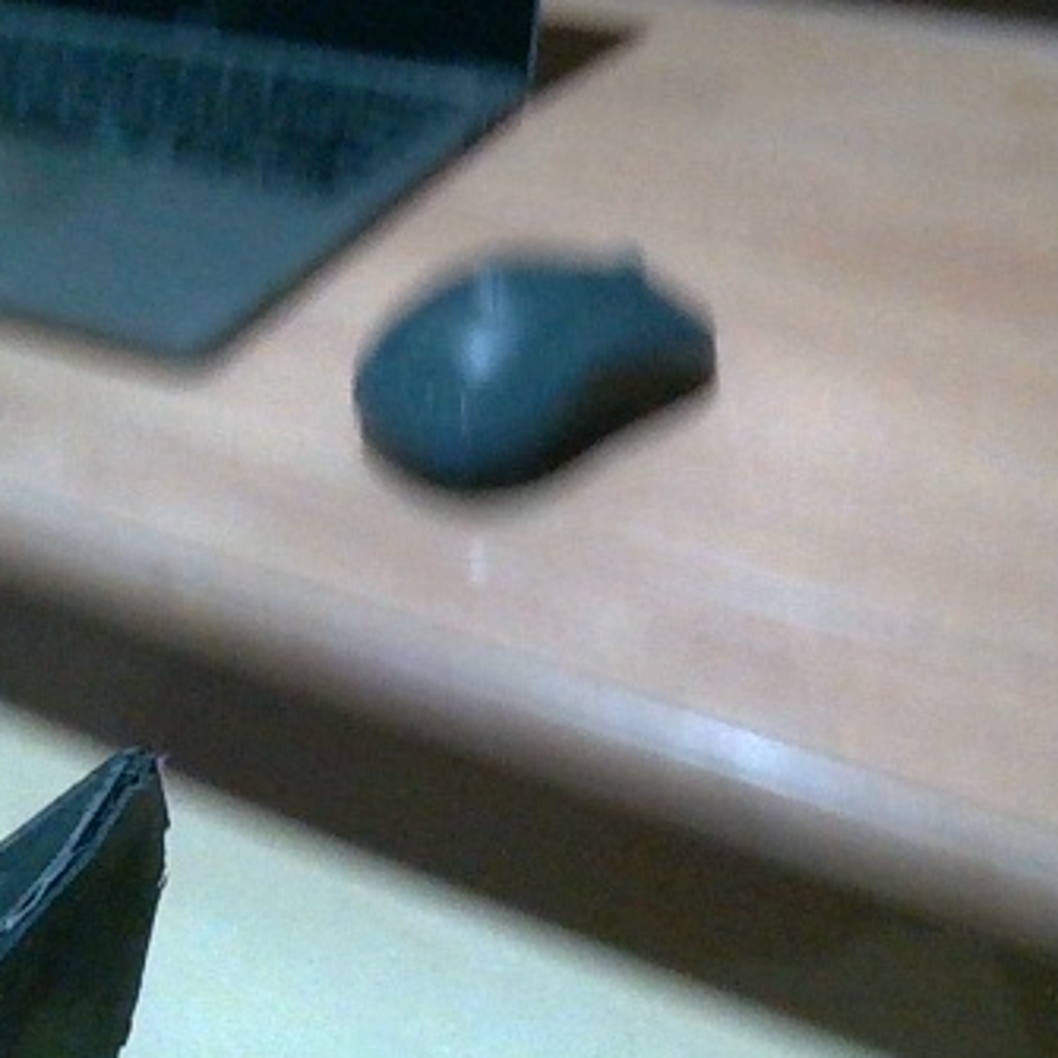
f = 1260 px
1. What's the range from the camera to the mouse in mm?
289 millimetres
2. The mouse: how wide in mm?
51 millimetres
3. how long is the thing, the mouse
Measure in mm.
80 millimetres
